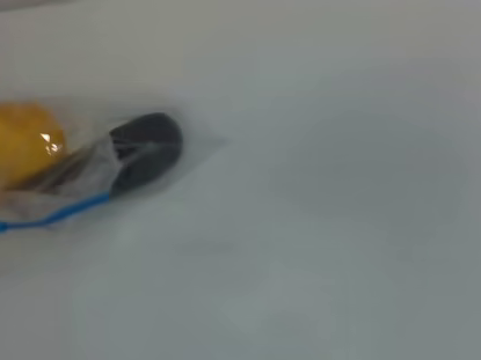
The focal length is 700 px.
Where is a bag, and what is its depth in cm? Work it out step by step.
Position in the image: (38, 156)
Edge pixels: (29, 227), (37, 99)
Span in pixels = √((37 − 29)² + (227 − 99)²) = 128 px
Real span ≈ 9.8 cm
Distance = focal length × real span / span in pixels = 700 × 9.8 / 128 = 53.6 cm
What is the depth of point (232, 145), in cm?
49.5
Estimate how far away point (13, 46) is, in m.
0.60
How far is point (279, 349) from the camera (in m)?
0.42
